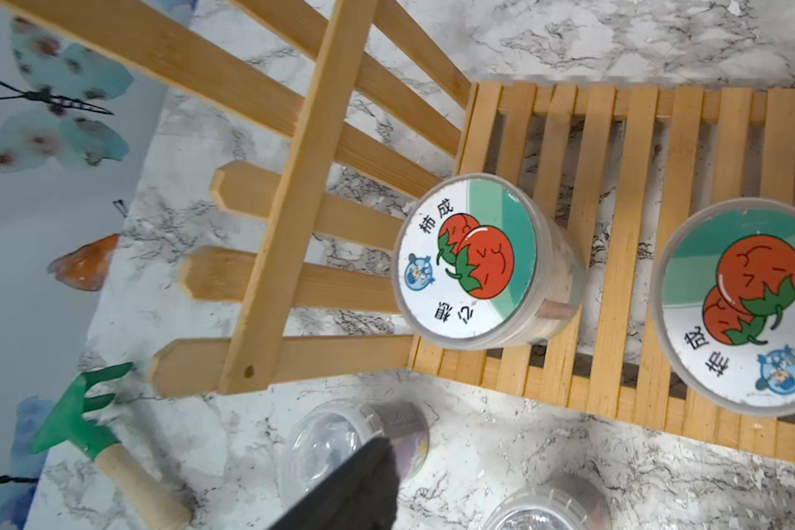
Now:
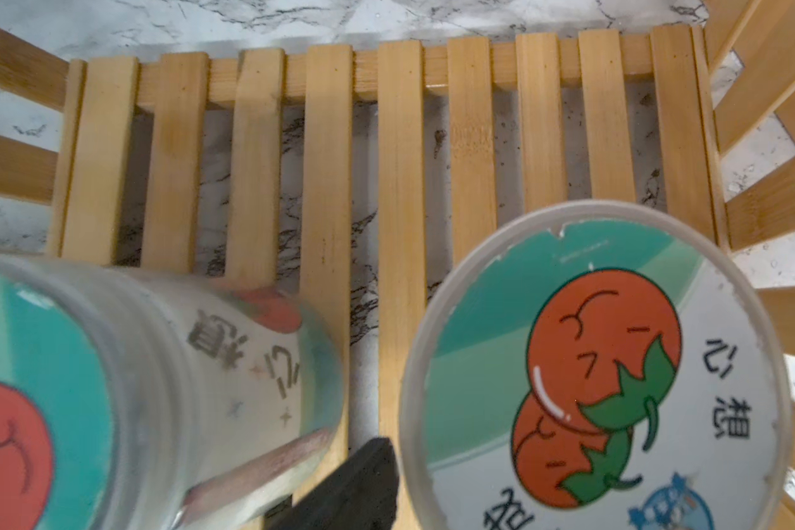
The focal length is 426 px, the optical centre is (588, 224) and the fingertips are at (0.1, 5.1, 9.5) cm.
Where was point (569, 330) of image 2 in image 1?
[741, 261]
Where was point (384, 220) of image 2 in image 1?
[618, 197]
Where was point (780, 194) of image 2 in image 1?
out of view
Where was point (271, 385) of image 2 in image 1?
[565, 268]
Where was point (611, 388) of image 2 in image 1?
[758, 294]
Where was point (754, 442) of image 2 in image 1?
out of view
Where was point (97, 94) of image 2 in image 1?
[482, 101]
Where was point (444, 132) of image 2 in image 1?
[662, 146]
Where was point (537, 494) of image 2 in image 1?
[711, 333]
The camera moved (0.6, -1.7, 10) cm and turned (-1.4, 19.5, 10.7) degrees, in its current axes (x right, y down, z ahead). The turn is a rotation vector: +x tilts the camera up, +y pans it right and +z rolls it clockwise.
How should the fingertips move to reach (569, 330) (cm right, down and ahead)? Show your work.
Match in image 1: (741, 261)
Lens distortion: small
Without the rotation = (741, 261) rotated by (1.4, -19.5, -10.7) degrees = (594, 234)
Parallax in y = 234 - 330 = -96 px
Pixels from centre = 234 - 224 = 10 px
Depth = (focal length * move down - pixels from centre * move ahead) / parallax = (426 * (-1.7) - 10 * 10) / (-96) = (-724.2 - 100) / (-96) = -824.2 / (-96) = 8.6 cm
Right of the camera = (x - centre x) * depth / focal length = (569 - 588) * 8.6 / 426 = -0.4 cm
Down from the camera = (y - centre y) * depth / focal length = (330 - 224) * 8.6 / 426 = 2.1 cm
From the fingertips = (right, down, depth) - fingertips = (-0.4, 2.1, 8.6) - (0.1, 5.1, 9.5) = (-0.5, -3.0, -0.9) cm
Is that point where the fingertips would close? no
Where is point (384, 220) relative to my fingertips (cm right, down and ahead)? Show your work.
Match in image 1: (618, 197)
Lens distortion: small
Without the rotation = (618, 197) rotated by (1.4, -19.5, -10.7) degrees = (464, 194)
Parallax in x = 464 - 384 = 80 px
Pixels from centre = 464 - 588 = -124 px
Depth = (focal length * move right - pixels from centre * move ahead) / parallax = (426 * 0.6 - (-124) * 10) / 80 = (255.6 - (-1240)) / 80 = 1495.6 / 80 = 18.7 cm
Right of the camera = (x - centre x) * depth / focal length = (384 - 588) * 18.7 / 426 = -9.0 cm
Down from the camera = (y - centre y) * depth / focal length = (220 - 224) * 18.7 / 426 = -0.2 cm
From the fingertips = (right, down, depth) - fingertips = (-9.0, -0.2, 18.7) - (0.1, 5.1, 9.5) = (-9.1, -5.3, 9.2) cm
Is that point where the fingertips would close? no
